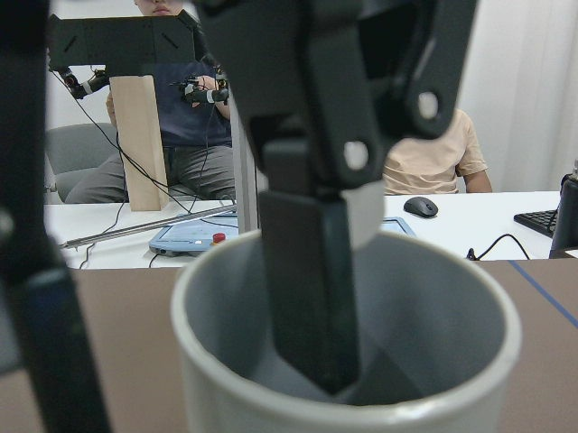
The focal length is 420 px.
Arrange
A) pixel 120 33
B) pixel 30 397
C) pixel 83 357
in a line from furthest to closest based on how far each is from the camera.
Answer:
pixel 120 33
pixel 30 397
pixel 83 357

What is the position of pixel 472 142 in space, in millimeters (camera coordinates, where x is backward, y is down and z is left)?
(-1737, -301, -760)

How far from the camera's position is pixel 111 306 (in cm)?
57.5

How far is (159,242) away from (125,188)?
54.2 centimetres

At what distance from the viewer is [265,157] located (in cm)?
9.0

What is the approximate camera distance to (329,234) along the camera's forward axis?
8.0 centimetres

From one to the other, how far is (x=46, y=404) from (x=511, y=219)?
3.995ft

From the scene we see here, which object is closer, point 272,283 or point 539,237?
point 272,283

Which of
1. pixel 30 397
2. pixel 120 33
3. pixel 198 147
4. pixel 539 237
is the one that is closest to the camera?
pixel 30 397

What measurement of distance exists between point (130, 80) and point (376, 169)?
4.023 ft

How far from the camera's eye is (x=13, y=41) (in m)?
0.071

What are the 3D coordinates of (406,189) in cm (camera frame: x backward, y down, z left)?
(-160.0, -9.7, -44.7)

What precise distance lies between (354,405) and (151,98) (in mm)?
1216

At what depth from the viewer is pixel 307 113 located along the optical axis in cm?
7.3

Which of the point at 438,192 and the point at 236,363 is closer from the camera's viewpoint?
the point at 236,363

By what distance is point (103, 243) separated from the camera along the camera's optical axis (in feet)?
3.427

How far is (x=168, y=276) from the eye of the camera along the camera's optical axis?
0.649m

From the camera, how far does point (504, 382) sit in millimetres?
92

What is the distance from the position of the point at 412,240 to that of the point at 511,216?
1166 mm

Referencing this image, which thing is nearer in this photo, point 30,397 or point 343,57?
point 343,57

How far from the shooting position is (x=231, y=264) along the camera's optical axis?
5.07 inches

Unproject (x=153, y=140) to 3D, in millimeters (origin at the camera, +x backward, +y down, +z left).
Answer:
(-1236, -222, 403)

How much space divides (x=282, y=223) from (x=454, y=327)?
72mm
